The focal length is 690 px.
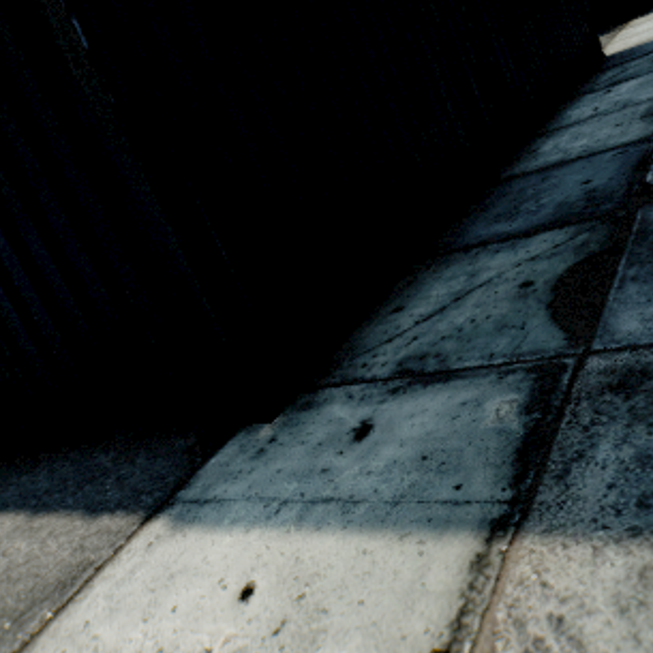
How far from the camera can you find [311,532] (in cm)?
307

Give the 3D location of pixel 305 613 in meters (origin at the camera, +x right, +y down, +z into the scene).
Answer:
(-0.07, 1.00, 2.65)

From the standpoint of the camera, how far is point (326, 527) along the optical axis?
3.05 m

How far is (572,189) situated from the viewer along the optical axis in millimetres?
5866

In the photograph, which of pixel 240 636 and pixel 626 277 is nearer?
pixel 240 636

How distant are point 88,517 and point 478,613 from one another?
2.65m

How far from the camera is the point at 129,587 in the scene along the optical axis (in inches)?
131

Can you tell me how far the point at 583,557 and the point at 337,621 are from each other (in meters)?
0.86

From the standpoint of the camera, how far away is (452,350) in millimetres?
4043

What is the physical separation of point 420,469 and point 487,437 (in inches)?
12.8

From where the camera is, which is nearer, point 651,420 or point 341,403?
point 651,420

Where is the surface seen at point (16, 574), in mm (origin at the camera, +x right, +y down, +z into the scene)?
(-1645, 1280, 3930)

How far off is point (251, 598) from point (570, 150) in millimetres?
5992

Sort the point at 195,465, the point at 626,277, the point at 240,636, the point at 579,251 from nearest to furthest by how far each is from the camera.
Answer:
the point at 240,636
the point at 626,277
the point at 195,465
the point at 579,251

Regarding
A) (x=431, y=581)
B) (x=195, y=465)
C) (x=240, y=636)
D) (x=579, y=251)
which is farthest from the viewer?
(x=579, y=251)

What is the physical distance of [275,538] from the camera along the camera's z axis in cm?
315

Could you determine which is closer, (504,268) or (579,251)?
(579,251)

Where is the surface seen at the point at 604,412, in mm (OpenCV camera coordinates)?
(1162, 333, 2891)

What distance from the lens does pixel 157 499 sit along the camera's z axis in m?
3.99

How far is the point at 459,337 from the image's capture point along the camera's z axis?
13.6ft

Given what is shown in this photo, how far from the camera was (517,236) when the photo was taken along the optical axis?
5368mm

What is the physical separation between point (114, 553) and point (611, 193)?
4.32 metres

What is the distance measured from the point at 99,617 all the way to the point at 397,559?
55.5 inches
